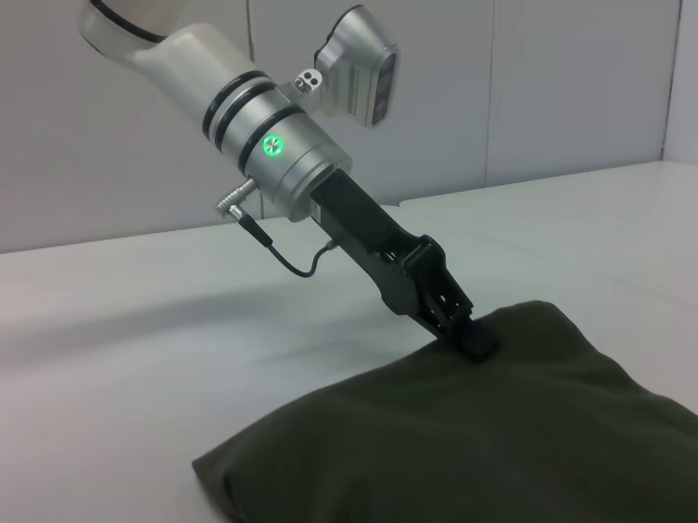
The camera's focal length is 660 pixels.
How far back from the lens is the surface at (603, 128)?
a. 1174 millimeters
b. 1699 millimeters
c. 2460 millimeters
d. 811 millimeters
a
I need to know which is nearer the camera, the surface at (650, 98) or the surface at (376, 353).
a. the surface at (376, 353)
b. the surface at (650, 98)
a
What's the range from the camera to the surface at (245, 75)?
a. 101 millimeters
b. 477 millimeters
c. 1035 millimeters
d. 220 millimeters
b
